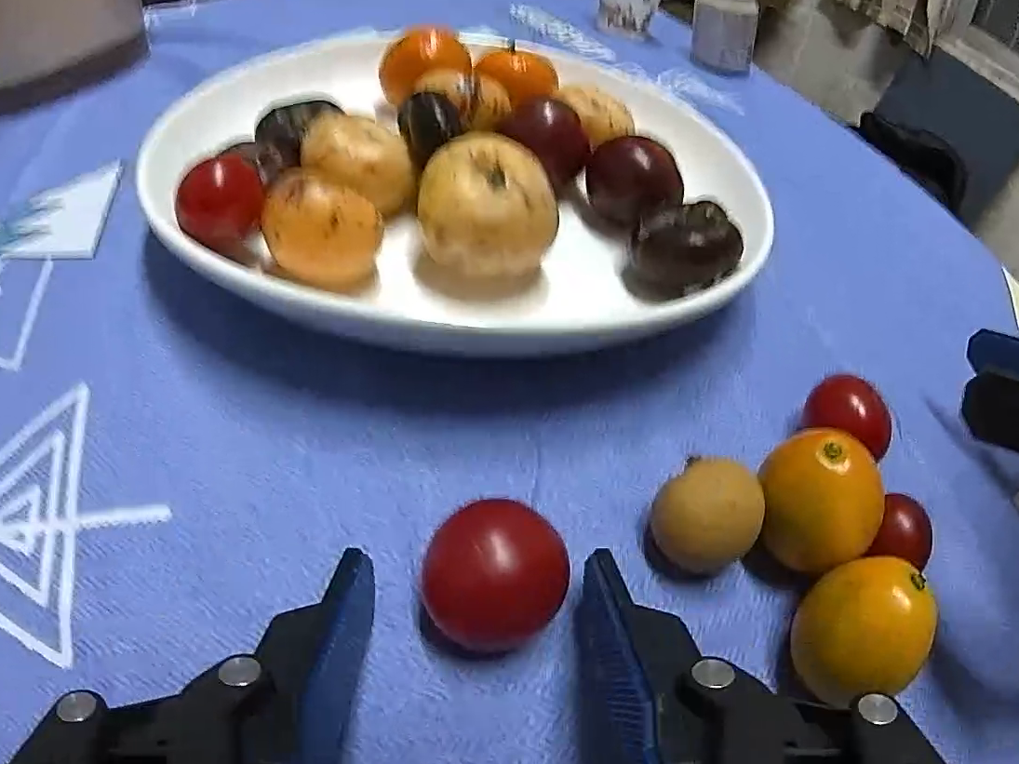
The distance from the camera to the tomato is 10.6 centimeters.
The tomato measures 3.2 centimeters across.
The camera is separated from the cloth by 14.8 centimeters.
